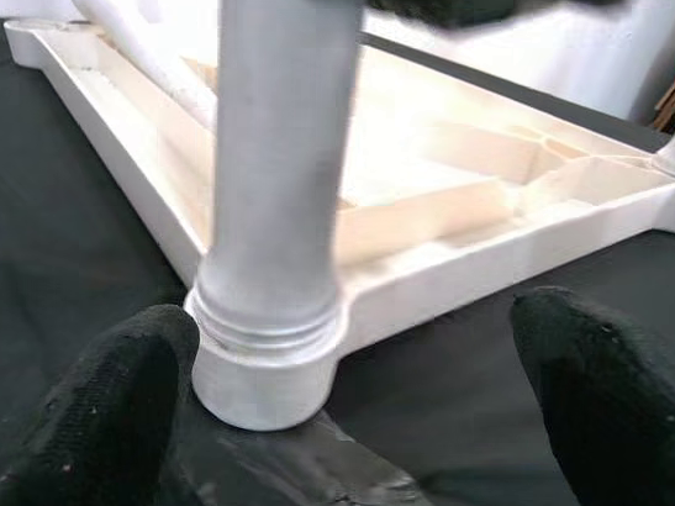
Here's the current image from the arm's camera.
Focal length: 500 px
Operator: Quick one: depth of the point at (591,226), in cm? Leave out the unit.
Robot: 28.6
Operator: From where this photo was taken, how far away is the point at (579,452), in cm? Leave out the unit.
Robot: 7.8
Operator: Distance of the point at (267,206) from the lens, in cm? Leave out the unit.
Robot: 12.9
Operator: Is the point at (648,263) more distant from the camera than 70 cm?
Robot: No
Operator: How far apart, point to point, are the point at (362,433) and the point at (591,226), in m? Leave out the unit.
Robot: 0.192
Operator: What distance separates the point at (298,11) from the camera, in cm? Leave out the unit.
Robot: 10.8
